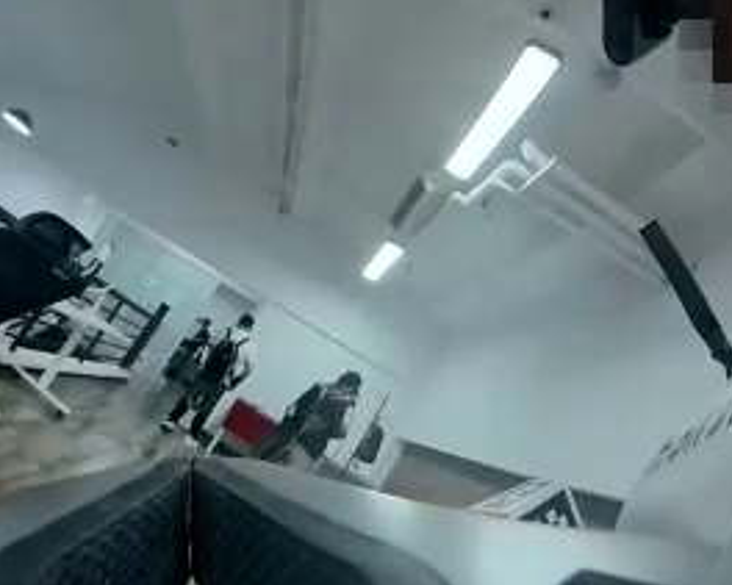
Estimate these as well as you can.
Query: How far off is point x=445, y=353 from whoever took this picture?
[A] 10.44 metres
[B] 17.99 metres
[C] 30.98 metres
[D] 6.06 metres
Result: D
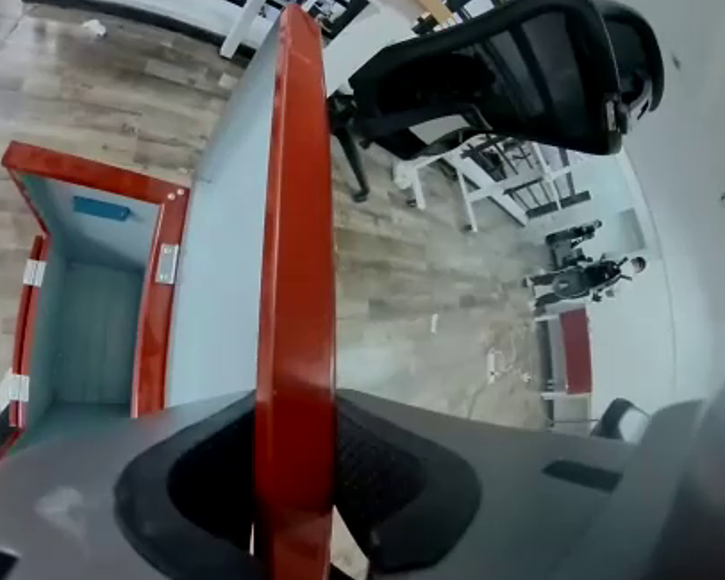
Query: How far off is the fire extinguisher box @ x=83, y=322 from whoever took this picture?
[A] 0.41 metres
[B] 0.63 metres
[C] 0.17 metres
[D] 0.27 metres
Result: A
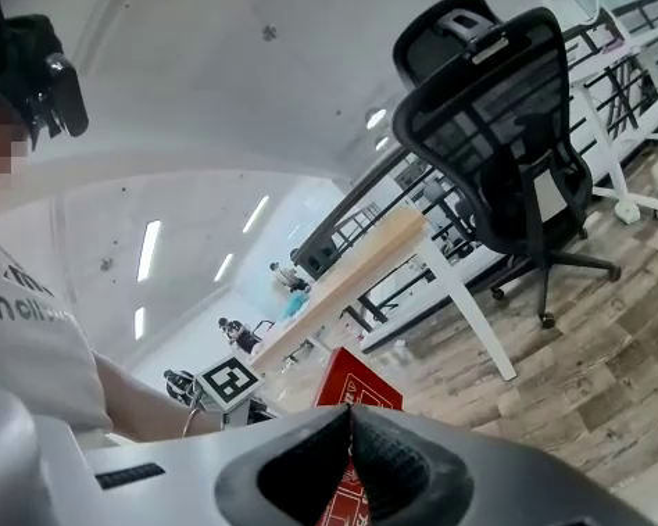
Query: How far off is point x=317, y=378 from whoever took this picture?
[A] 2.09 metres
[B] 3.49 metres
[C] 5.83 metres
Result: A
